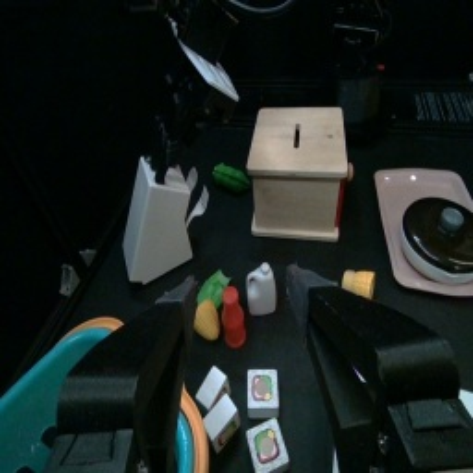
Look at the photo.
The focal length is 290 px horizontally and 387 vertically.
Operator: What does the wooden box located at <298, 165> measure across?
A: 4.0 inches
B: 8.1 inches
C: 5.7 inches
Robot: C: 5.7 inches
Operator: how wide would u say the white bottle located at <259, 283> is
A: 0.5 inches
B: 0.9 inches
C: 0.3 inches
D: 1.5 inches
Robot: D: 1.5 inches
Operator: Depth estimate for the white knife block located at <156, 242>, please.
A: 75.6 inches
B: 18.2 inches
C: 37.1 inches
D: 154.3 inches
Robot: B: 18.2 inches
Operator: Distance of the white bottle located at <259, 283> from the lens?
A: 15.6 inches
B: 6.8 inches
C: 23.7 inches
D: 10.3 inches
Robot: A: 15.6 inches
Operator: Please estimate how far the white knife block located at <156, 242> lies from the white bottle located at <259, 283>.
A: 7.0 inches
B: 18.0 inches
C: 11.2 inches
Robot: A: 7.0 inches
